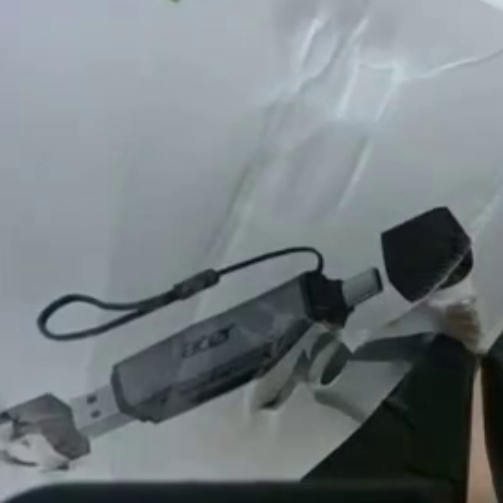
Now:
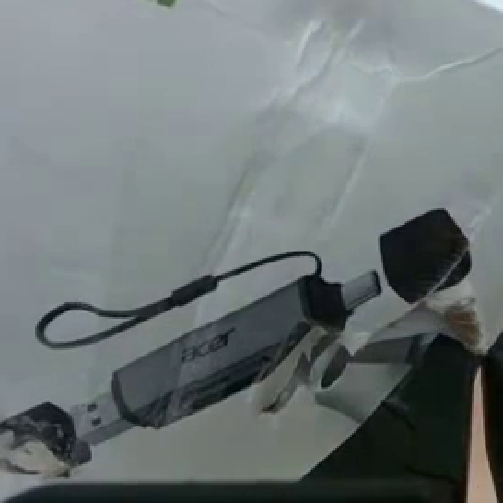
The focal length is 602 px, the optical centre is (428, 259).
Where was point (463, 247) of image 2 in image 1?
moved
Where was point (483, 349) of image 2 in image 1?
on the gripper
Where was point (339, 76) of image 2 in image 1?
moved
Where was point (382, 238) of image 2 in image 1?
moved
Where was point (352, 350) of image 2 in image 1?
moved
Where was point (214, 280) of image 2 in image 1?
moved
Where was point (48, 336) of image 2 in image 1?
moved
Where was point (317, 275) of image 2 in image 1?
moved
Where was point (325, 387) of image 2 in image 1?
moved
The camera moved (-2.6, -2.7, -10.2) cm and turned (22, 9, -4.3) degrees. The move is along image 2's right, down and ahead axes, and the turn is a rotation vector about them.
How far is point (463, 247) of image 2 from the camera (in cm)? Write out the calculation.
Match in image 1: it moved, so can't triangulate
Depth ~ 8.8 cm
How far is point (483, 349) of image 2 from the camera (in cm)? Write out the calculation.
Match in image 1: it moves with the camera, so can't triangulate
Depth ~ 9.7 cm
